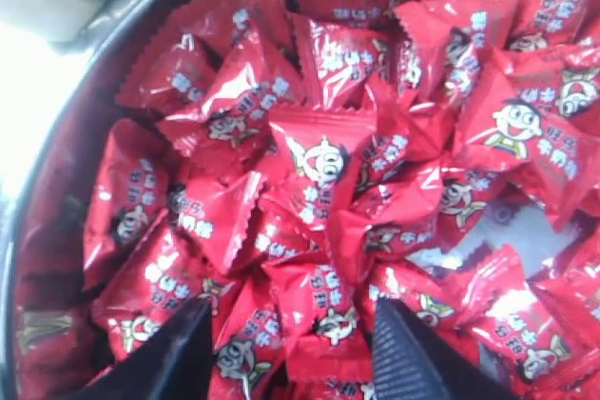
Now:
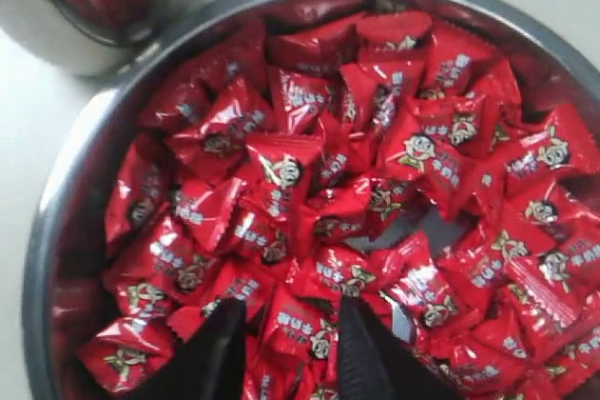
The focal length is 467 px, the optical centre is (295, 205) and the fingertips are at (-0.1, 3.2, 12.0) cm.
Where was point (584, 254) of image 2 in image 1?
out of view
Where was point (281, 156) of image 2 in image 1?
[318, 139]
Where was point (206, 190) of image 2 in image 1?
[216, 190]
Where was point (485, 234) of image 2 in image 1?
out of view
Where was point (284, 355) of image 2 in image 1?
out of view
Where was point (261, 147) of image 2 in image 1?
[289, 126]
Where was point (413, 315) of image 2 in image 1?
[506, 363]
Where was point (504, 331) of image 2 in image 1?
out of view
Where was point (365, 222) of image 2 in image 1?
[436, 230]
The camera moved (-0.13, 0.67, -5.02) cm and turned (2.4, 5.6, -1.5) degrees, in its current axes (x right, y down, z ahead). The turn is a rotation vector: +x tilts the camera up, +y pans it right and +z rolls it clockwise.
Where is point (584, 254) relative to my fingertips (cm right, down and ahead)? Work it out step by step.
Same point in image 1: out of view, so can't triangulate
Depth by eye ≈ 17.4 cm
Right of the camera ≈ 10.6 cm
Down from the camera ≈ 1.8 cm
Offset = (right, down, depth) − fingertips = (10.6, 1.8, 17.4) − (-0.1, 3.2, 12.0) = (10.7, -1.4, 5.4) cm
Would closing now pinch that exact spot? no
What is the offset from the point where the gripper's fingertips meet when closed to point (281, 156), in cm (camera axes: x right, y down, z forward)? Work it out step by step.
Same point in image 1: (318, 139)
Lens distortion: small
Corrected for the turn = (318, 139) rotated by (-2.4, -5.6, 1.5) degrees = (274, 159)
Shift in x = 274 − 281 = -7 px, too small to triangulate
Depth by eye ≈ 17.8 cm
Right of the camera = (x − centre x) × depth / focal length = (281 − 295) × 17.8 / 467 = -0.5 cm
Down from the camera = (y − centre y) × depth / focal length = (156 − 205) × 17.8 / 467 = -1.9 cm
Offset = (right, down, depth) − fingertips = (-0.5, -1.9, 17.8) − (-0.1, 3.2, 12.0) = (-0.4, -5.1, 5.8) cm
Would closing now pinch that exact spot? no
